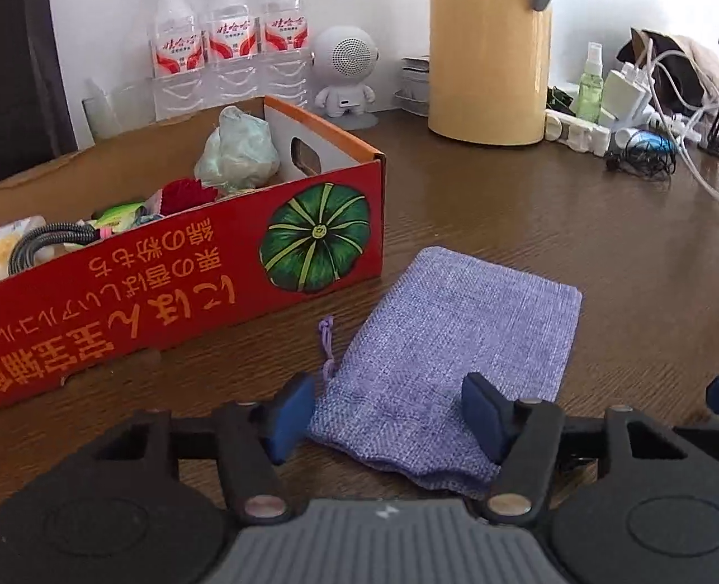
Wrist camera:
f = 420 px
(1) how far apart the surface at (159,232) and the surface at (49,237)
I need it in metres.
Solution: Around 0.112 m, point to point.
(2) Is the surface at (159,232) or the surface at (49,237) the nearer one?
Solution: That would be the surface at (159,232).
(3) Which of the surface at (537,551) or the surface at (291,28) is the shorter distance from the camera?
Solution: Looks like the surface at (537,551).
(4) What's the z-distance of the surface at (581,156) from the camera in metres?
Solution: Roughly 0.398 m.
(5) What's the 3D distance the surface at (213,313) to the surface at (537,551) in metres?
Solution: That's roughly 0.179 m.
